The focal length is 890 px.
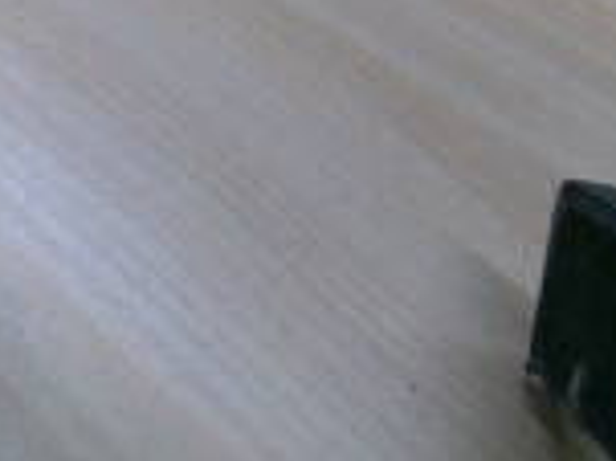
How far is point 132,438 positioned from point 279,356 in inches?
0.77

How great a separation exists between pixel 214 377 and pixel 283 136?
34mm

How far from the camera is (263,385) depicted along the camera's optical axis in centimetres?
10.4

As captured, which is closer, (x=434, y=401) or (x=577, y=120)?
(x=434, y=401)

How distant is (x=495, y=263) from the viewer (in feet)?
0.38

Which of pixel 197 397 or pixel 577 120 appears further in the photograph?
pixel 577 120

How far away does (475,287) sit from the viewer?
0.12 meters

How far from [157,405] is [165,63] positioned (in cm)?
4.7

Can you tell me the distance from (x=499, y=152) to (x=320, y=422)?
4.4cm

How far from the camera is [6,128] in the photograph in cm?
11.1

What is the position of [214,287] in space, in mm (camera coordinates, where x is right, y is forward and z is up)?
(-12, 108, -7)

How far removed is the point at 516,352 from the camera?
11.2 cm

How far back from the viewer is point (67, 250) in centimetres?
10.6

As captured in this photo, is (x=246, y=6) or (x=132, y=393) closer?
(x=132, y=393)

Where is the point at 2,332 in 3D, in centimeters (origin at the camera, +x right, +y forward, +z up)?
(-3.6, 10.0, -1.2)

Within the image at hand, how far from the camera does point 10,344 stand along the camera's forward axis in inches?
3.91

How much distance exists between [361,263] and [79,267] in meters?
0.03

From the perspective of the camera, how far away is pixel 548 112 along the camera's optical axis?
128 mm

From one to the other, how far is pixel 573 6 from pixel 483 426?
6.5cm

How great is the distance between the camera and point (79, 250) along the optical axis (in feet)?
0.35

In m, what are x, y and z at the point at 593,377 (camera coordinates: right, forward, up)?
(0.025, 0.090, -0.013)
